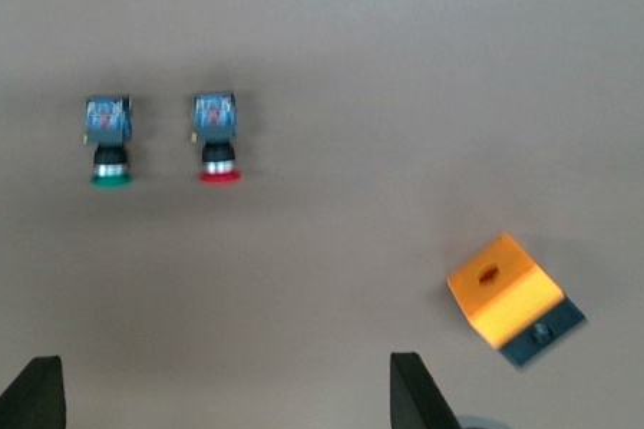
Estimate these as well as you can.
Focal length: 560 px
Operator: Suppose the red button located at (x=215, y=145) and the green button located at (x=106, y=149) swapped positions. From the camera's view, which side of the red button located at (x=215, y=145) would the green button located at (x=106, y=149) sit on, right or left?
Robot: right
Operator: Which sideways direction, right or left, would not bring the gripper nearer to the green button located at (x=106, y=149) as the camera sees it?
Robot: right
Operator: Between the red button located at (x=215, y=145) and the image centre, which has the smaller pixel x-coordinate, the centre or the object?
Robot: the object
